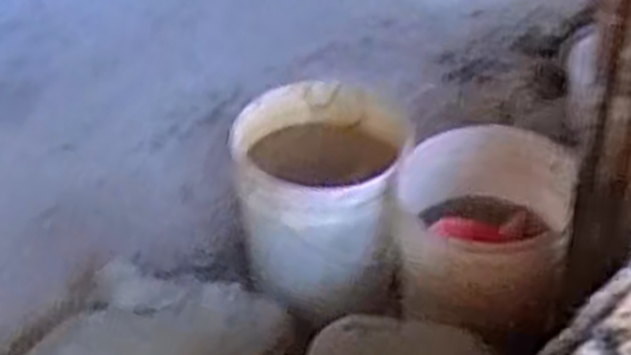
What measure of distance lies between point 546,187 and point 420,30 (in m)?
1.241

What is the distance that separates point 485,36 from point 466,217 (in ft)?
3.827

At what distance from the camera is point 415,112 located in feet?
7.846

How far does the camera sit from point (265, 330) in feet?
5.165

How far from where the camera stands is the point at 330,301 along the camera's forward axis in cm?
177.2

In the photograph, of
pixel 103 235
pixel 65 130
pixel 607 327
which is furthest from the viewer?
pixel 65 130

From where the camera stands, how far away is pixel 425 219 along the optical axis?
165.2 cm

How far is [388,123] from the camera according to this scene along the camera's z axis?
1.777 meters

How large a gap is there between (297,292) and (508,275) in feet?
1.225

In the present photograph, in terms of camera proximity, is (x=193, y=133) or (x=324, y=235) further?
(x=193, y=133)

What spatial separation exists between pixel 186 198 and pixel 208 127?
0.222 m

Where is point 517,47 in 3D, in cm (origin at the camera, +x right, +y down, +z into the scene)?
(55.9, -36.1, 271.6)

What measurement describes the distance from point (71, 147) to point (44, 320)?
0.636m

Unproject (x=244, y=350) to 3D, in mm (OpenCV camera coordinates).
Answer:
(-112, 269, 1525)

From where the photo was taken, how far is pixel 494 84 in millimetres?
2743

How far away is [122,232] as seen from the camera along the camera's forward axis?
2195 mm

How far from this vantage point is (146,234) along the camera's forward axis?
222.0cm

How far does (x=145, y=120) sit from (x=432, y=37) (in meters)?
0.851

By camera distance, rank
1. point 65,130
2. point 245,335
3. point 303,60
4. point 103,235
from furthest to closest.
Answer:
point 303,60, point 65,130, point 103,235, point 245,335

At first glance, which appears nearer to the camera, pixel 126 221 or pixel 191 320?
pixel 191 320

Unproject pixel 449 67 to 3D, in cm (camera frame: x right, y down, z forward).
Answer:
(33.3, -27.5, 244.3)

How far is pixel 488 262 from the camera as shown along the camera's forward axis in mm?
1669

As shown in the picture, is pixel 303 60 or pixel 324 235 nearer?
pixel 324 235
